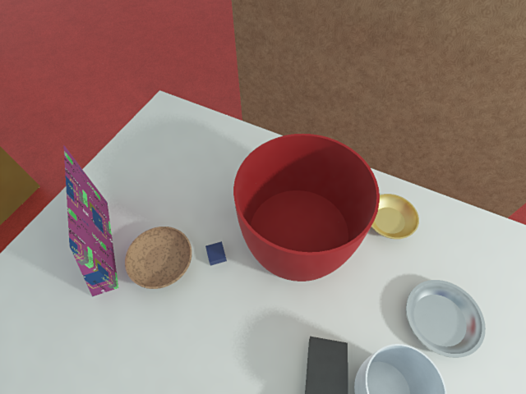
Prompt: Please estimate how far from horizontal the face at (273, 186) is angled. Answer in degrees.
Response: 79°

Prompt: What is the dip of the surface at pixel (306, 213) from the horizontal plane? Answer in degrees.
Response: 0°

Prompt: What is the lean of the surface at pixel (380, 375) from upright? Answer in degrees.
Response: 90°

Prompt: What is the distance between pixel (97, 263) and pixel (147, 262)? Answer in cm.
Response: 8.5 cm

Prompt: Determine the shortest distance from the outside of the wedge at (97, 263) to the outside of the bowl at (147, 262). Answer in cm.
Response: 2.1 cm

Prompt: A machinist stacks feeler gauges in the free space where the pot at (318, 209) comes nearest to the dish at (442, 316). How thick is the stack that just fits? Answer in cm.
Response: 9.4 cm

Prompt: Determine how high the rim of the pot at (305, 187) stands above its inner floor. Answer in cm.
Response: 12.6 cm

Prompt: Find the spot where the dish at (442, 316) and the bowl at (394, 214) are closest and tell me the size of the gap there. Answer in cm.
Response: 6.9 cm

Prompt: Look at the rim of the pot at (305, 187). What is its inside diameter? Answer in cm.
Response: 18.0 cm

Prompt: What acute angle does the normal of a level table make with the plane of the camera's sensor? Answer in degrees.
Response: 58°

